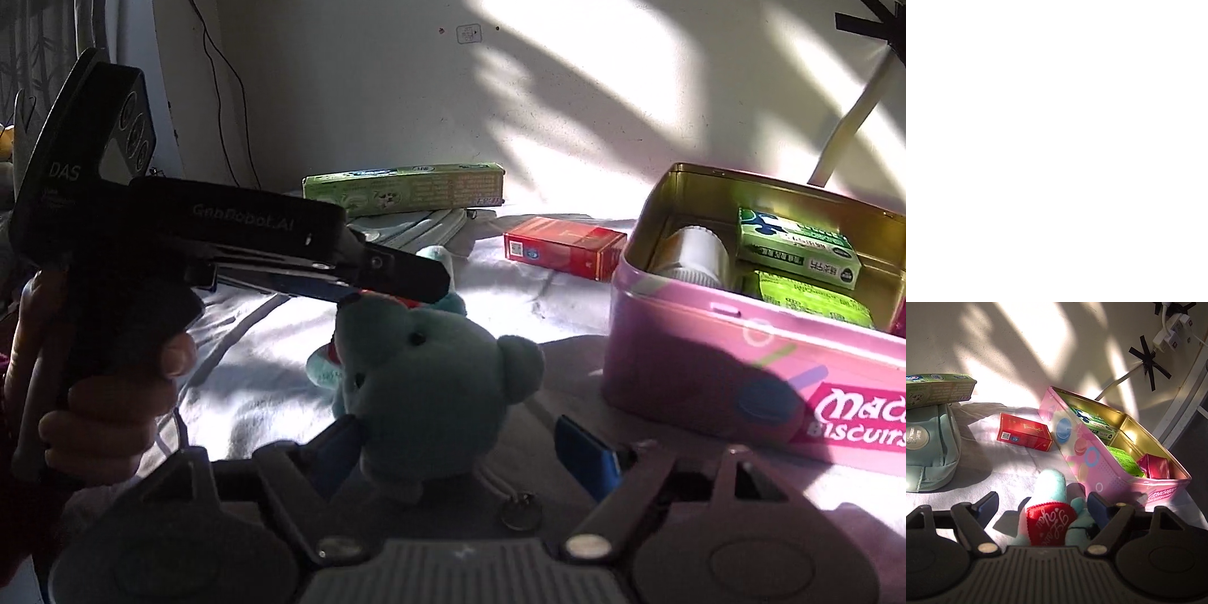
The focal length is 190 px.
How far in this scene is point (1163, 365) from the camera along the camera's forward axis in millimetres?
502

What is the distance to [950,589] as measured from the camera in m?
0.04

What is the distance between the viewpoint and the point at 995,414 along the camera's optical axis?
0.34m

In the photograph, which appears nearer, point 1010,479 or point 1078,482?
point 1010,479

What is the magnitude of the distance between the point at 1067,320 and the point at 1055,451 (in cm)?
29.5

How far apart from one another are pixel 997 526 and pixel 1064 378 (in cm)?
38.4

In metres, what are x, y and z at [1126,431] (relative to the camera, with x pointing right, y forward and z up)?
(0.232, 0.590, 0.071)

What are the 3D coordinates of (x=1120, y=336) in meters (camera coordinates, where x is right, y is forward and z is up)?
(0.173, 0.401, 0.304)

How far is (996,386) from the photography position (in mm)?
396

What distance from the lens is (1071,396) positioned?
471mm

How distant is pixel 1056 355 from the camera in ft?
1.29

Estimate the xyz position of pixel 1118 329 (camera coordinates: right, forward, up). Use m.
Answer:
(0.166, 0.384, 0.317)

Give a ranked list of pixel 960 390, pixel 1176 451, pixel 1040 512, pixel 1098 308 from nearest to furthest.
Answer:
pixel 1040 512
pixel 960 390
pixel 1098 308
pixel 1176 451

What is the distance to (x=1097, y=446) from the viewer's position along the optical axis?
0.852ft

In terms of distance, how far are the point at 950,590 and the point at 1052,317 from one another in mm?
444

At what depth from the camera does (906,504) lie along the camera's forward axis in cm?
13.2

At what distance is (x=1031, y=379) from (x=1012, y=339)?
0.11 meters

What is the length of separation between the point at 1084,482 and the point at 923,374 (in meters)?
0.29

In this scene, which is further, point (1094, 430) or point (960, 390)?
point (1094, 430)

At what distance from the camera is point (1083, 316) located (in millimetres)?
342

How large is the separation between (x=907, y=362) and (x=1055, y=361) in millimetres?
347

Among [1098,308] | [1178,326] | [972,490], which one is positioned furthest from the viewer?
[1178,326]
